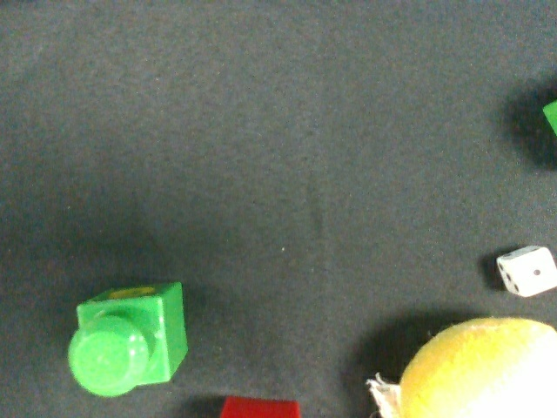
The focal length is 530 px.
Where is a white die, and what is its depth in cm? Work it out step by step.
Position in the image: (526, 269)
Opposite edges: (520, 248), (536, 294)
Apparent span = sqrt((536 - 520)^2 + (294 - 248)^2) = 49 px
Real span ≈ 2.0 cm
Distance from the camera = focal length * real span / apparent span = 530 * 2.0 / 49 = 21.6 cm
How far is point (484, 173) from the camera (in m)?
0.23
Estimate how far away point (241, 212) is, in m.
0.23
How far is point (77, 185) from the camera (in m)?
0.23
